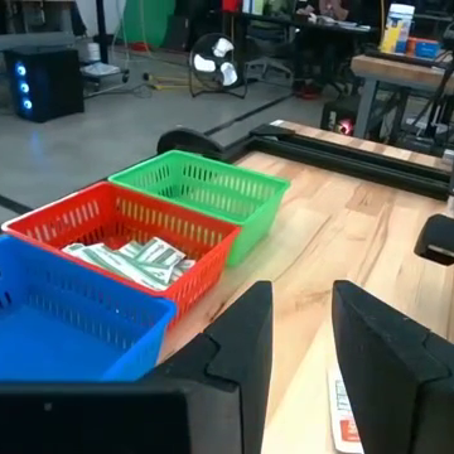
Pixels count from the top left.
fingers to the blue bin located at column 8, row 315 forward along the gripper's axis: 6.5 inches
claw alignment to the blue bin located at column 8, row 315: Left: 8.0 inches, down: 4.2 inches
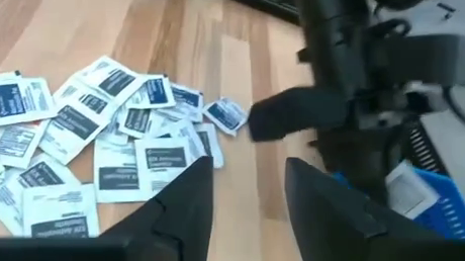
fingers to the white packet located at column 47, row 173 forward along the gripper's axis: 5.0 inches
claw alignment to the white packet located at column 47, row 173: Left: 5.7 inches, down: 3.1 inches
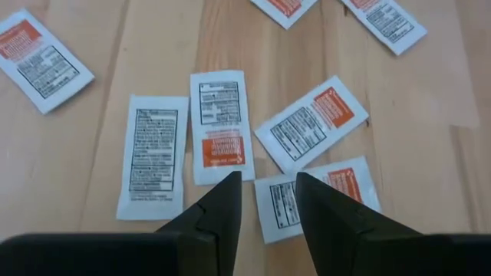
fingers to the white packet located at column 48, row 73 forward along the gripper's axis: 1.6 inches
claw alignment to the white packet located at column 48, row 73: Left: 4.6 inches, up: 1.6 inches
